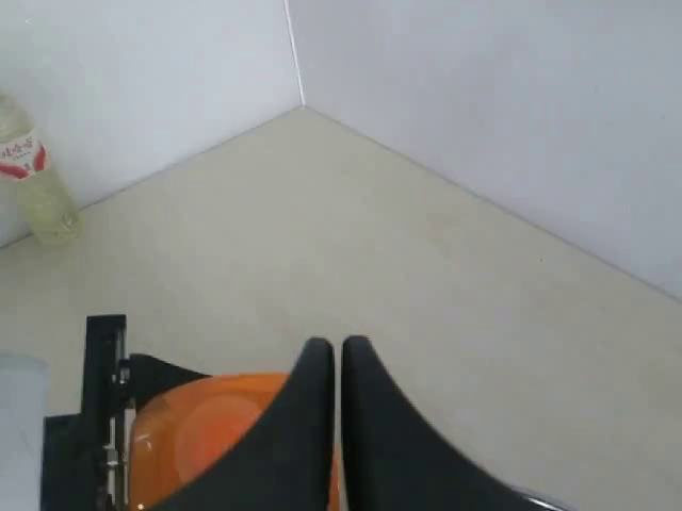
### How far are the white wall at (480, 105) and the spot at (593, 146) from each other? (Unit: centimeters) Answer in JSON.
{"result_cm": 13.4}

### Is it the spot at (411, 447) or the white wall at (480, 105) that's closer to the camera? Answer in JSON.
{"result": "spot at (411, 447)"}

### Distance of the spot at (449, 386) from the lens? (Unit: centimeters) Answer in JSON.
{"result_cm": 47.2}

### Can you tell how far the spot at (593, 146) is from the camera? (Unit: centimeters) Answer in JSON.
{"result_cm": 48.5}

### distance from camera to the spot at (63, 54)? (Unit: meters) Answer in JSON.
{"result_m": 0.636}

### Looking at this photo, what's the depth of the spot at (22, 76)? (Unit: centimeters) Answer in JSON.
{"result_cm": 62.2}

